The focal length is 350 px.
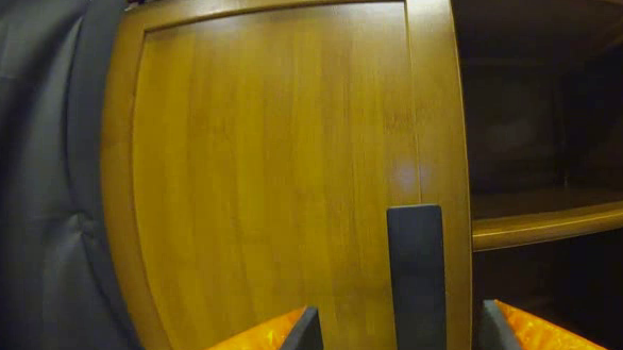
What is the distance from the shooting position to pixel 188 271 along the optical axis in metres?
0.237

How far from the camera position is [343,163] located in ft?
0.705

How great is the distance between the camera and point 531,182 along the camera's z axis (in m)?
0.485

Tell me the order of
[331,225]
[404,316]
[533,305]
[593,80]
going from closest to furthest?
[404,316] < [331,225] < [593,80] < [533,305]

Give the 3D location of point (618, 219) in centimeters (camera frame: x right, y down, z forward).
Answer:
(22.4, 4.4, 17.6)

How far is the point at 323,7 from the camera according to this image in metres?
0.211

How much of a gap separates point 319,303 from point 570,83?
1.723ft

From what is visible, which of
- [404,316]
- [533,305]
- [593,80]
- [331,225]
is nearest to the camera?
[404,316]

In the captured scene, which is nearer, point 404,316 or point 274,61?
point 404,316

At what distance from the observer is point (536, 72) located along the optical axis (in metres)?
0.453

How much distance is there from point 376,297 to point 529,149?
0.439 metres

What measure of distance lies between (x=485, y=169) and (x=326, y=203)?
388 millimetres

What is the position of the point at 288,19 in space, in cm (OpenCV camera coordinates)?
(-2.2, -12.1, 21.6)

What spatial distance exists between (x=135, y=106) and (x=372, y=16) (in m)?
0.194

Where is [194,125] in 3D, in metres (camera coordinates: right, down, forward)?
(-0.086, -0.038, 0.232)

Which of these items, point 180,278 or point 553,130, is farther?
point 553,130

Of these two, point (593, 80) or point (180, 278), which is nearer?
point (180, 278)

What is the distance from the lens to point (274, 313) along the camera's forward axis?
8.96 inches

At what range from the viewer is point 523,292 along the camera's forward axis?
500mm

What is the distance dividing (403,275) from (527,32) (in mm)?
325

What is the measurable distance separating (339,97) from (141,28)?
18.6 centimetres

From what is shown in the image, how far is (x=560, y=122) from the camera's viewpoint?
0.457 m

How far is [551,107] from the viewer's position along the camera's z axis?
18.19 inches
